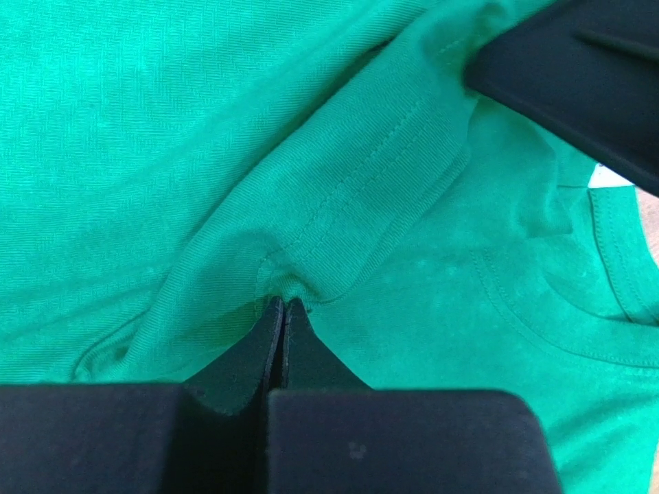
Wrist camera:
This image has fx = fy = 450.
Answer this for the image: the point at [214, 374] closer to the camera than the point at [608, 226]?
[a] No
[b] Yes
b
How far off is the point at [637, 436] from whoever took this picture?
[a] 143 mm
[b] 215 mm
b
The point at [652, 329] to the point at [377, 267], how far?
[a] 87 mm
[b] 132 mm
b
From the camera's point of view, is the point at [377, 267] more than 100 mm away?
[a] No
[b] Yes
b
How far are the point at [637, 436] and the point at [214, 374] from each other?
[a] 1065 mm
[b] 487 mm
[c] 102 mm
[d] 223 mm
d
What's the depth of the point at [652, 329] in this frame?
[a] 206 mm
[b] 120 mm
a
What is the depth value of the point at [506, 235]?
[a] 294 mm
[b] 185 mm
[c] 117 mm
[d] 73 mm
b
